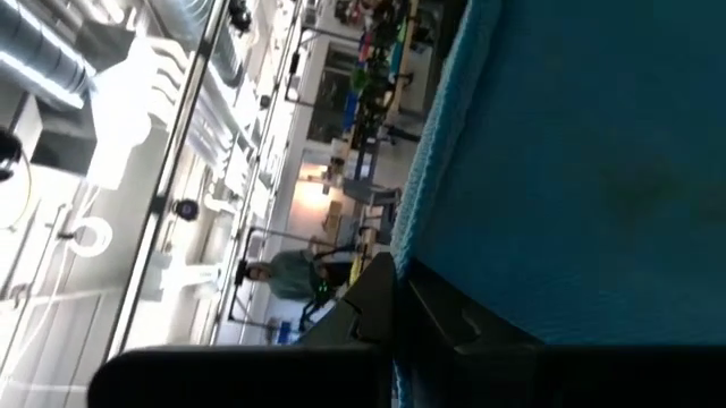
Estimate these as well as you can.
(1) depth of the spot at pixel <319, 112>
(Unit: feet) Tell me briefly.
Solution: 15.3ft or so.
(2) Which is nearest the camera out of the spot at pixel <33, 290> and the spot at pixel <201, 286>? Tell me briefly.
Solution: The spot at pixel <33, 290> is in front.
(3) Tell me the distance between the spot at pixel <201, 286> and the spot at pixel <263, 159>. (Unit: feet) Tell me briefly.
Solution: Roughly 5.6ft.
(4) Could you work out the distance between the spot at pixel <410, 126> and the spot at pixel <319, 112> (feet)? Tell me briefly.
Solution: Best guess: 4.4ft.
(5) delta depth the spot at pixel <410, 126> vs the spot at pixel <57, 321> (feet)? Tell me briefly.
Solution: By about 3.6ft.
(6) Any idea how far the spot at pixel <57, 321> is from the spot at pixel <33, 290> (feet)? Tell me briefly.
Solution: Best guess: 1.5ft.
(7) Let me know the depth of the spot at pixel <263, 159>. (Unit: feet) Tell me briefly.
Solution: I'd say 15.3ft.
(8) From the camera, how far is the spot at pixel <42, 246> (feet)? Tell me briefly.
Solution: Estimated at 8.1ft.
